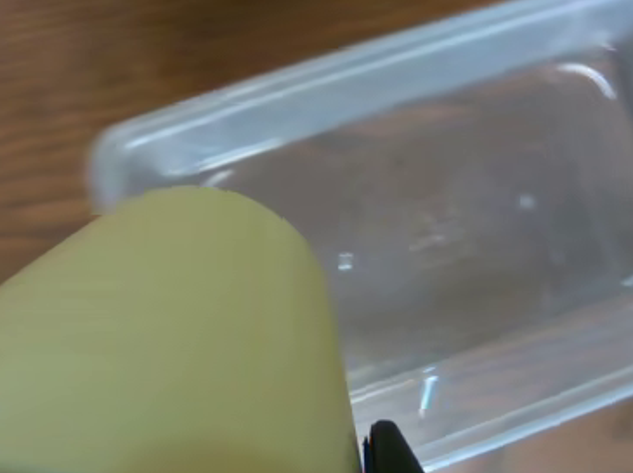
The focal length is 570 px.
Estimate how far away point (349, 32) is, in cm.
33.4
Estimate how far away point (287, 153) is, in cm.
33.2
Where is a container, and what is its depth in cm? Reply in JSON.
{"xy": [564, 250], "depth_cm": 35.6}
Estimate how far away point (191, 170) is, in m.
0.32
